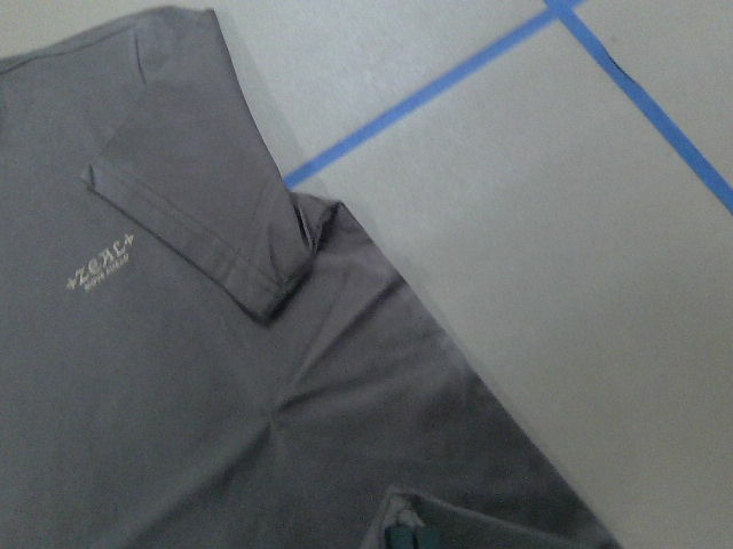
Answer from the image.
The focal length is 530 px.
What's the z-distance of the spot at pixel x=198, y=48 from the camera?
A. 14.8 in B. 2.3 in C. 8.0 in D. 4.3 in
A.
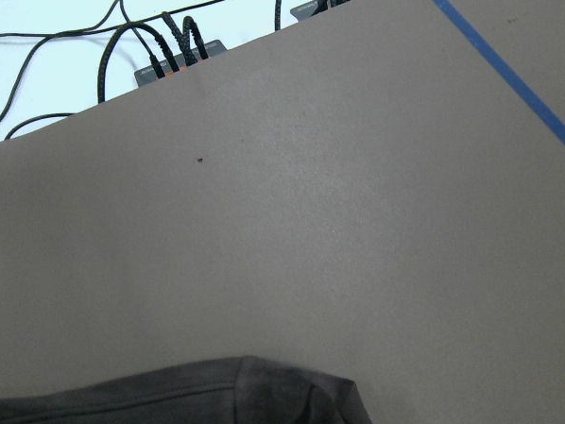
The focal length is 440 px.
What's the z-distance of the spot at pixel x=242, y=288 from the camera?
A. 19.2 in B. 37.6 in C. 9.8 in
C.
